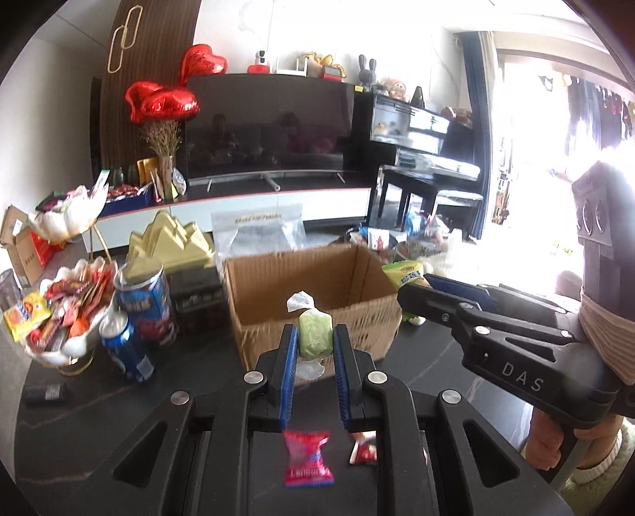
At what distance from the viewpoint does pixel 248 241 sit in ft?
1.672

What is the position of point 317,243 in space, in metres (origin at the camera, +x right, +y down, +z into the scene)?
(0.022, -0.183, 1.660)

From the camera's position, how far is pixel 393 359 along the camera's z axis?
1.304ft

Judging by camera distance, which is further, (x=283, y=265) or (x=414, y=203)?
(x=414, y=203)

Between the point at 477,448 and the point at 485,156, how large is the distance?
252.4cm

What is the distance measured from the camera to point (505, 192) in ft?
8.592

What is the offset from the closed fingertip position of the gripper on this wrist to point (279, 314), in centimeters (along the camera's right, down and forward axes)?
(-6.3, 4.6, 30.9)

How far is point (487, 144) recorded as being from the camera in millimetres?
1639

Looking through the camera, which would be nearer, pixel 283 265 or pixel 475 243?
pixel 283 265

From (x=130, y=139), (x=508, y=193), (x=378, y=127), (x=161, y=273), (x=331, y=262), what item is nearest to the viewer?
(x=161, y=273)

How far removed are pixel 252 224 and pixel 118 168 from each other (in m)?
1.489

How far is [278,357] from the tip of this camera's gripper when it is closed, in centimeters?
4.2

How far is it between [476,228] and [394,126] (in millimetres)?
1245

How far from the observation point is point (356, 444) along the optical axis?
25.6 centimetres

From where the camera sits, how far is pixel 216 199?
1255 millimetres

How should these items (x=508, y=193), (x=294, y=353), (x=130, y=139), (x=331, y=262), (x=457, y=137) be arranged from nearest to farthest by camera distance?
1. (x=294, y=353)
2. (x=331, y=262)
3. (x=130, y=139)
4. (x=457, y=137)
5. (x=508, y=193)

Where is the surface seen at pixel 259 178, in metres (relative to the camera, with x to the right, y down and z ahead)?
(-0.390, -0.651, 1.614)

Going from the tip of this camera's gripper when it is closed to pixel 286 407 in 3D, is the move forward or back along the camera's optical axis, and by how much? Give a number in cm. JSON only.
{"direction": "back", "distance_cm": 6.1}

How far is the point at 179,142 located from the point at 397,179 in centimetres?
174.7

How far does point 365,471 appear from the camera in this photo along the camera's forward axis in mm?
229

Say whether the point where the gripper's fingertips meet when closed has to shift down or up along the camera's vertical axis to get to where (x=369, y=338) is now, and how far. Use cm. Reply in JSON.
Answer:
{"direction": "down", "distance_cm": 6.3}

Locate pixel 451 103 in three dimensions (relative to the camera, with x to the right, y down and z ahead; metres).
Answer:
(1.493, -1.805, 1.878)

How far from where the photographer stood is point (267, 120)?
1.375 meters

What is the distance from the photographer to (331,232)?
1827mm

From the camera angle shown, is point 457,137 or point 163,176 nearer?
point 163,176

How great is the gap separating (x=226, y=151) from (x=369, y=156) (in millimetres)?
1004
